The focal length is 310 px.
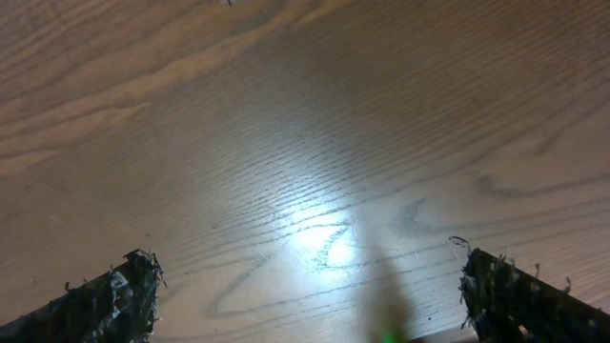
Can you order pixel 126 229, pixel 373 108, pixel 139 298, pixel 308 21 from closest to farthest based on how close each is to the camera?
pixel 139 298, pixel 308 21, pixel 373 108, pixel 126 229

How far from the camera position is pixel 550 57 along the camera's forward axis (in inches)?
9.43

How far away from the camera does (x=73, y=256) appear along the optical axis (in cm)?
33.0

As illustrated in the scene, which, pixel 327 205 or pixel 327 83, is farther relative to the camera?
pixel 327 205

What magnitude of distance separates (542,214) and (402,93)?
179mm

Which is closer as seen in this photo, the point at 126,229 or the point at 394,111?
the point at 394,111

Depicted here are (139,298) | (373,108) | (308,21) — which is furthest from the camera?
(373,108)

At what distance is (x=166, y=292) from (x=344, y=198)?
225 mm

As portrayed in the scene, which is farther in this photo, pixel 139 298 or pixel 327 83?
pixel 327 83

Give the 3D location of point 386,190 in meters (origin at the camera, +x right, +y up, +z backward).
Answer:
(0.078, -0.018, -0.285)

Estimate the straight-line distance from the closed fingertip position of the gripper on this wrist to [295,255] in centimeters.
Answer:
22.7

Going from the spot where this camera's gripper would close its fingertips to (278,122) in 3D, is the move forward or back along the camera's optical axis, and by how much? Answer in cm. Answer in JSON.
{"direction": "forward", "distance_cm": 17.4}

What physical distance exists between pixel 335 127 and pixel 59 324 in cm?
23.1

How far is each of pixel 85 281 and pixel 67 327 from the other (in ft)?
1.15

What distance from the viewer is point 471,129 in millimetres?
262

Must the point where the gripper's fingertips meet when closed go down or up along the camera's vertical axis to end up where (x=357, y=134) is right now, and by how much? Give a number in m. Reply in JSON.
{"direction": "up", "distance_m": 0.066}

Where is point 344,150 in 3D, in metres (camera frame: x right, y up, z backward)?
(0.037, 0.018, -0.274)

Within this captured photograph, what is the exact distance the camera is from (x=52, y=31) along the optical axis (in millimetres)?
251

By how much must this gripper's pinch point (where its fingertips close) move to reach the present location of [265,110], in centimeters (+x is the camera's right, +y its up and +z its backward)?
(-3.1, 8.6, -17.1)

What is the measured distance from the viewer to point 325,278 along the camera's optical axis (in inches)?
12.75

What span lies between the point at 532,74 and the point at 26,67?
0.42 metres

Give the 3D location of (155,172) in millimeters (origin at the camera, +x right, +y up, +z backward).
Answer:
(-138, -3, -291)

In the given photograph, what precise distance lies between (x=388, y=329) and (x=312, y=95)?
0.883ft

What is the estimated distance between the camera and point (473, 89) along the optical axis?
251 mm

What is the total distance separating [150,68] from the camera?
0.846 feet

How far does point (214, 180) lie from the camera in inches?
11.44

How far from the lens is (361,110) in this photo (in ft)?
0.86
